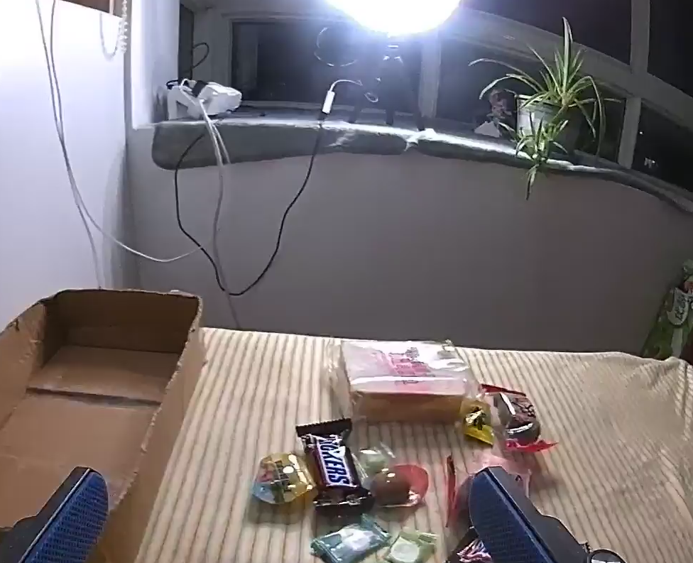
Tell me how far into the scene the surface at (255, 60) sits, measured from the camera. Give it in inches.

around 52 in

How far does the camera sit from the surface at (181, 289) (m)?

around 0.75 m

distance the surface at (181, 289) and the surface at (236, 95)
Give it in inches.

around 15 in

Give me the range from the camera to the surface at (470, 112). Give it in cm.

around 139 cm

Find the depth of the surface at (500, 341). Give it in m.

around 0.87 m

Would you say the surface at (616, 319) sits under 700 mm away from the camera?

no

